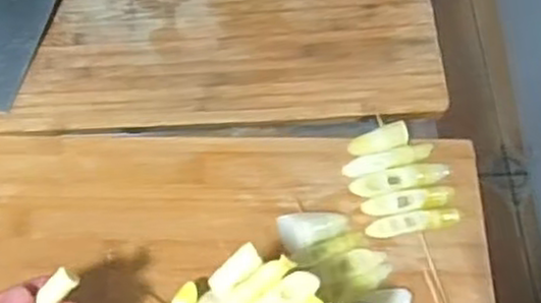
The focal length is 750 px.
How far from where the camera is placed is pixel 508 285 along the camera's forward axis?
138.6 cm

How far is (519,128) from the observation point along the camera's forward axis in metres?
1.419

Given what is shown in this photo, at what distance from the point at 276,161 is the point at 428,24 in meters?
0.150

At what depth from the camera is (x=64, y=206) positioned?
483mm

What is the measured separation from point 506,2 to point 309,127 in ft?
3.480

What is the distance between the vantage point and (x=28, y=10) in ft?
1.715

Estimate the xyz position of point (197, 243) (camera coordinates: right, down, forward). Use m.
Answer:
(-0.048, 0.059, 0.481)

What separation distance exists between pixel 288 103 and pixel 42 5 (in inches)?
7.62

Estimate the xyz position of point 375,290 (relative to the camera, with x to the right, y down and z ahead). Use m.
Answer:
(0.062, 0.084, 0.476)

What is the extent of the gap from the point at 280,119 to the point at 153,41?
109 mm

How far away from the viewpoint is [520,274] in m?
1.385

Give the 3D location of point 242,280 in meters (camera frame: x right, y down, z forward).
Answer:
(-0.015, 0.065, 0.384)

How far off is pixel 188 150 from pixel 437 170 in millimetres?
160

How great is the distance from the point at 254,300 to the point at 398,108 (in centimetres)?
19.7

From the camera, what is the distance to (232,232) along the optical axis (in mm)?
486

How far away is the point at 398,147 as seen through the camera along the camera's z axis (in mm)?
504

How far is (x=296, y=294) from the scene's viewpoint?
0.378m

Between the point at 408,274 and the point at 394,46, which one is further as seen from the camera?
the point at 394,46

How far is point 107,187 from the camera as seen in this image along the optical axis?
488mm
